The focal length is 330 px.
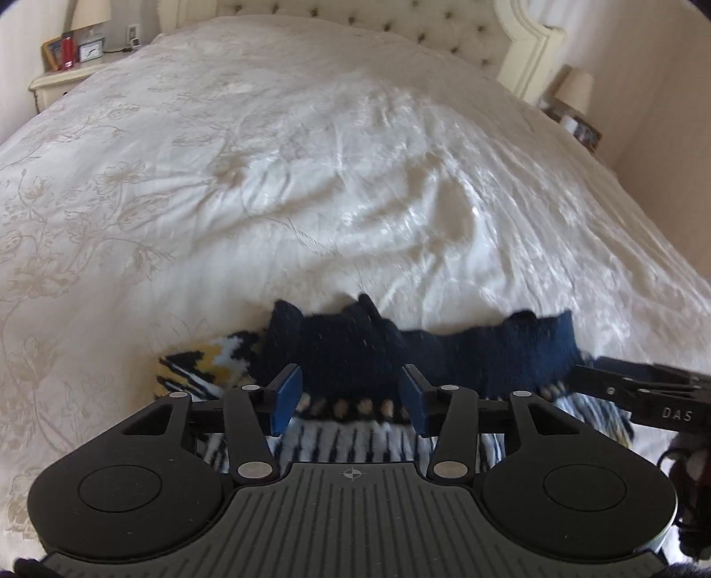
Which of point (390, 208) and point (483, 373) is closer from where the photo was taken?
point (483, 373)

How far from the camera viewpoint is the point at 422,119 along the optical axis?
0.595m

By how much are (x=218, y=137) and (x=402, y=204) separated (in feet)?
0.814

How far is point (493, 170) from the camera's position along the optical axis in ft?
1.739

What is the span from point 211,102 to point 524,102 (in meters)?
1.286

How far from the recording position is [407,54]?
34.21 inches

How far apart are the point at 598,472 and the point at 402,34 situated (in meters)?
1.461

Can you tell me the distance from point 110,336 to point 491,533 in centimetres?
23.4

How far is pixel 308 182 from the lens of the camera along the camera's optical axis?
342mm

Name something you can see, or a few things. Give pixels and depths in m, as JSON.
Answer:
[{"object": "knitted garment", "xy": [392, 355], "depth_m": 0.226}, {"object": "bed", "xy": [310, 177], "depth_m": 0.349}]

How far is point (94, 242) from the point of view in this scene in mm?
219

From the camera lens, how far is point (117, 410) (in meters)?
0.155

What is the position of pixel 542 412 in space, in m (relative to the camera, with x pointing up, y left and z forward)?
(-0.033, -0.055, 0.080)

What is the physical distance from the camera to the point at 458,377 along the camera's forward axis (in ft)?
0.759

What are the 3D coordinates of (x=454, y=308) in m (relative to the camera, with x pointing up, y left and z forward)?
(-0.009, -0.090, 0.278)

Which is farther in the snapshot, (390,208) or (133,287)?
(390,208)

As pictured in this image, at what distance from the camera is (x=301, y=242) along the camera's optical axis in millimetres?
279
